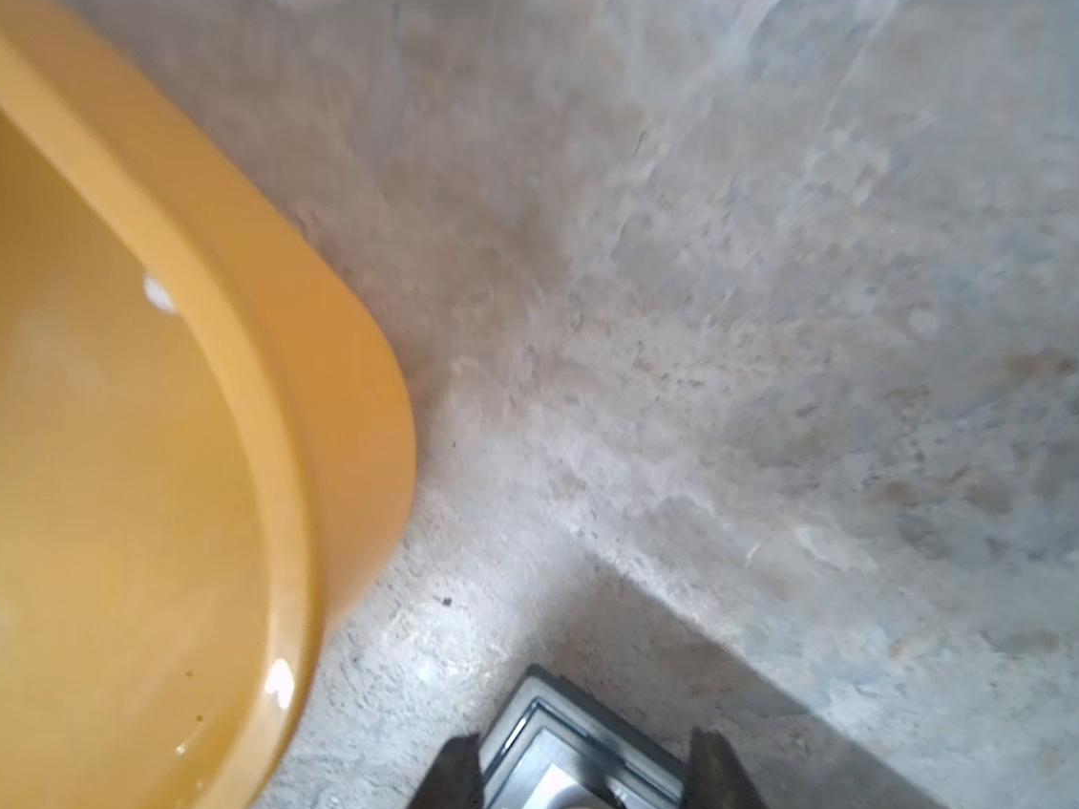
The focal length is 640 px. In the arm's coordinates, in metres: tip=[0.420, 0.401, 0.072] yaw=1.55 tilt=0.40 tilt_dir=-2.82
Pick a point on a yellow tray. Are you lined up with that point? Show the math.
Yellow tray: pixel (58, 420)
Spot straight below the gripper: (604, 638)
Gap right in the picture ~ -0.123 m
Gap up in the picture ~ 0.042 m
Picture right, in the arm's axes = (cos(yaw), sin(yaw)) = (cos(1.55), sin(1.55)) = (0.021, 1.000)
Picture up, in the arm's axes = (-sin(yaw), cos(yaw)) = (-1.000, 0.021)
Move = gap right * picture right + gap up * picture up = -0.123 * (0.021, 1.000) + 0.042 * (-1.000, 0.021) = (-0.045, -0.122) m
Target = tip + move = (0.420, 0.401) + (-0.045, -0.122) = (0.375, 0.279) m
Distance to move = sqrt((-0.045)**2 + (-0.122)**2) = 0.130 m
Lined up (within 0.02 m)? 0.130 >= 0.02, so no
